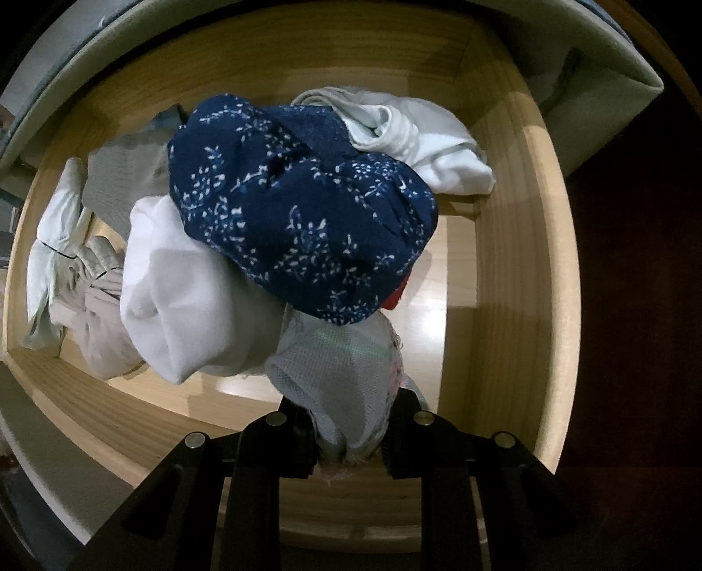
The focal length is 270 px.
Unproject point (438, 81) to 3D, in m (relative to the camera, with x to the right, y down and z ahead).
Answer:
(0.066, -0.164, 0.151)

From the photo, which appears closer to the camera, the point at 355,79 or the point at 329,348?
the point at 329,348

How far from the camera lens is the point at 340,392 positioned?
0.260 ft

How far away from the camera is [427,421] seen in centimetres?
7.6

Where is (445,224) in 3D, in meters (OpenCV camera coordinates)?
(0.053, -0.040, 0.144)

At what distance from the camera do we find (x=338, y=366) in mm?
80

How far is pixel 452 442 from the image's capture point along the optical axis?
0.066m

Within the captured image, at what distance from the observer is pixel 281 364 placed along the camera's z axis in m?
0.077

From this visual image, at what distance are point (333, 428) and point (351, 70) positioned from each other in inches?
8.87

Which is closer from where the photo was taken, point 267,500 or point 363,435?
point 267,500

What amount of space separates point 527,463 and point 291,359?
0.077 m

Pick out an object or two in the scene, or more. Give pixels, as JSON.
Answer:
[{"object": "wooden drawer", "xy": [505, 246]}]

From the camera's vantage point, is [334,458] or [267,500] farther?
[334,458]

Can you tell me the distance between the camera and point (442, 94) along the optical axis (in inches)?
5.90

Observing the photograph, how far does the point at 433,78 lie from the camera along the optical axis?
151mm

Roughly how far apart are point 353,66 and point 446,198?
0.127 m

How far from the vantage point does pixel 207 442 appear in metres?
0.065

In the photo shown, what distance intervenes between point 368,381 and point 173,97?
0.279m
